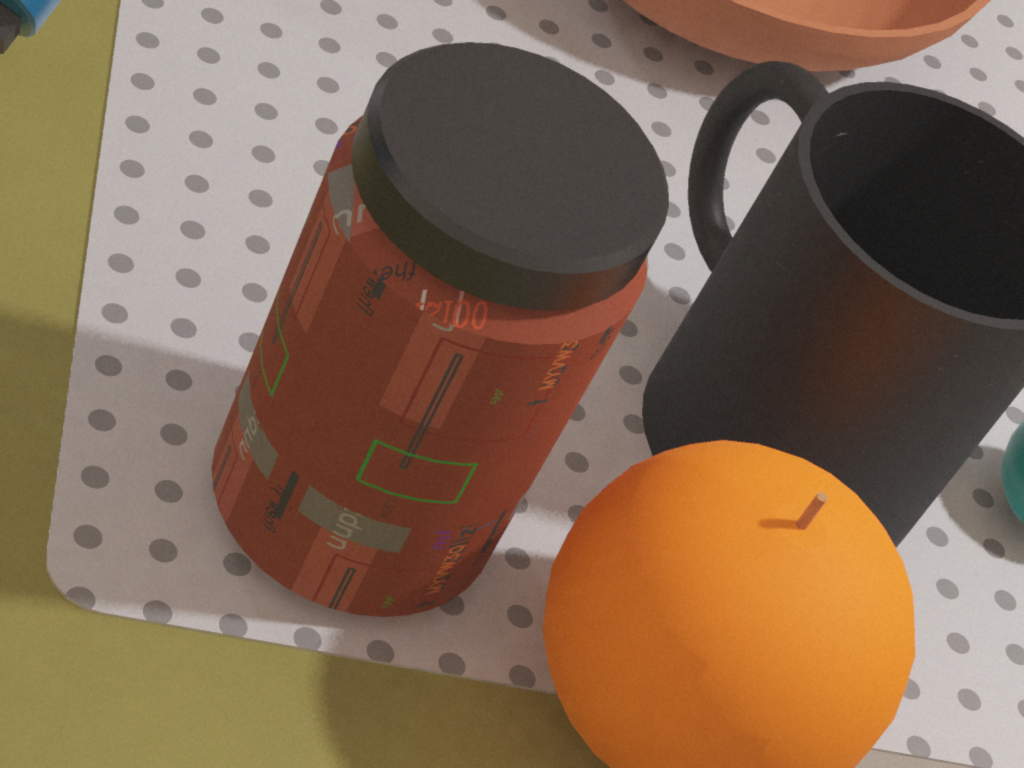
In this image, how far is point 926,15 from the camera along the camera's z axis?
720 mm

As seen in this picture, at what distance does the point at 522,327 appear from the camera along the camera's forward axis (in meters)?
0.44

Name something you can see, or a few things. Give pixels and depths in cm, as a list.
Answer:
- mug (834, 315): 51.6 cm

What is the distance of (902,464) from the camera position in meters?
0.54

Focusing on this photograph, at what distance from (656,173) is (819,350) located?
87 millimetres

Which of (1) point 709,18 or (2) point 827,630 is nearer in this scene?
(2) point 827,630

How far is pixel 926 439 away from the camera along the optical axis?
536mm

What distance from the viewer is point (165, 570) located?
50.4cm

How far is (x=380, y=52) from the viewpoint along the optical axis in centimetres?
64.8

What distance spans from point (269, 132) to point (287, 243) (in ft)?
0.14

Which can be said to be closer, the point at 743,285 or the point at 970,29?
the point at 743,285

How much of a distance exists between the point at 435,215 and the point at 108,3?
23.0 centimetres

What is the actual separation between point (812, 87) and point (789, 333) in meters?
0.07

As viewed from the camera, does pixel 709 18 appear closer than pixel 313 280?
No

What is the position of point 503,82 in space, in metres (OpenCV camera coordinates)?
(-0.002, -0.062, 0.459)

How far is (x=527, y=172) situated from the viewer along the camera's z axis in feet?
1.46

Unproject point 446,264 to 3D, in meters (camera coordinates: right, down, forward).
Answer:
(-0.013, -0.023, 0.431)

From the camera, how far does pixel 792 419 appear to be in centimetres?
53.9
